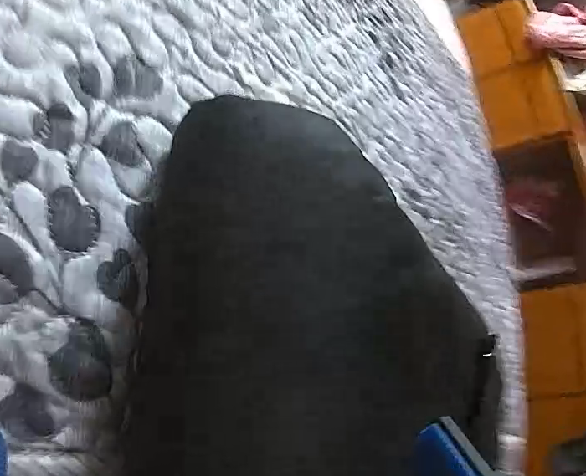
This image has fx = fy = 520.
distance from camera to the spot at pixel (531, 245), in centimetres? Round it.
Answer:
217 centimetres
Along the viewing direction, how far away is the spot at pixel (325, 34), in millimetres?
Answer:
404 millimetres
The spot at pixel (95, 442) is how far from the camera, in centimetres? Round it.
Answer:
17 centimetres
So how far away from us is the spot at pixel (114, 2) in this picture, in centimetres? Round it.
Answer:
22 centimetres
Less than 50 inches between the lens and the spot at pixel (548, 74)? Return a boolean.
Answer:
false
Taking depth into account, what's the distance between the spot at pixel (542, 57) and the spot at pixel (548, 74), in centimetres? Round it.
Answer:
10 centimetres
